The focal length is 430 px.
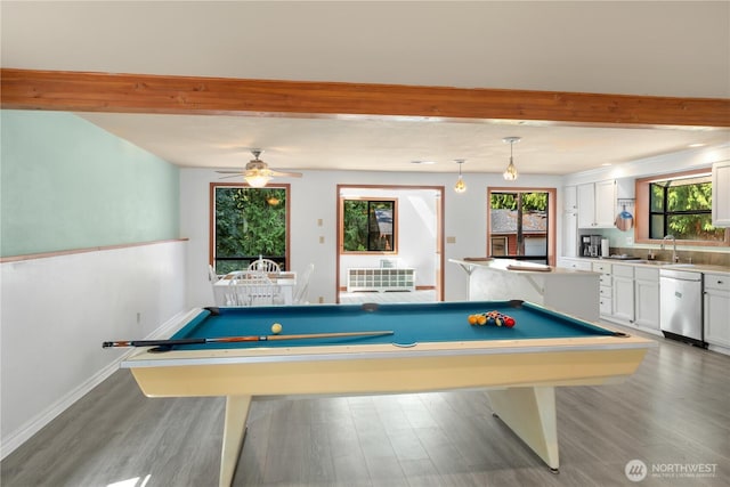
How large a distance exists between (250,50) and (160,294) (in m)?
3.94

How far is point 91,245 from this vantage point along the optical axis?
371 centimetres

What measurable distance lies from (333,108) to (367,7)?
3.32 ft

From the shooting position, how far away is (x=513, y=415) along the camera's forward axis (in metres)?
2.67

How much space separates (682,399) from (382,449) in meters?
2.41

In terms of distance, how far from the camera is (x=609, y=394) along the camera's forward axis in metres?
3.38

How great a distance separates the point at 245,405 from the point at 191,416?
105 cm

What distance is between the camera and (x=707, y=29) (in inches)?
82.0

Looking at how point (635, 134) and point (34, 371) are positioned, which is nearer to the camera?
point (34, 371)

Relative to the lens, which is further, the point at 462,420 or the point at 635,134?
the point at 635,134

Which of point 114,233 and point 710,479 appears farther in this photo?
point 114,233

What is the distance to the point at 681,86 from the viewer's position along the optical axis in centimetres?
291

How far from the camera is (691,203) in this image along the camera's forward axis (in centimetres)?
555

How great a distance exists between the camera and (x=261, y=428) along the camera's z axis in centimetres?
284

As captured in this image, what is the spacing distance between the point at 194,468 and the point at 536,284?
3525 mm

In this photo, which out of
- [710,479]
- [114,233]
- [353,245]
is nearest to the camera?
[710,479]

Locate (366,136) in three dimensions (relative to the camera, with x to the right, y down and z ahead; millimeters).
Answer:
(18, -1103, 4402)

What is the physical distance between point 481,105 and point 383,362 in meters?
1.96

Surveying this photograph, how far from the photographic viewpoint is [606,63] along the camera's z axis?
2.51 metres

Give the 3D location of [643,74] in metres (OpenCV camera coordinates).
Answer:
(1.75, -1.06, 2.69)

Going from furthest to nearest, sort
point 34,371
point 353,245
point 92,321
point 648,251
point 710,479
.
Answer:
1. point 353,245
2. point 648,251
3. point 92,321
4. point 34,371
5. point 710,479

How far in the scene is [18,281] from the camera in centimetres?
263

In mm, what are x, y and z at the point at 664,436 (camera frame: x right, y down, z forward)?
(1874, 1206, 2678)
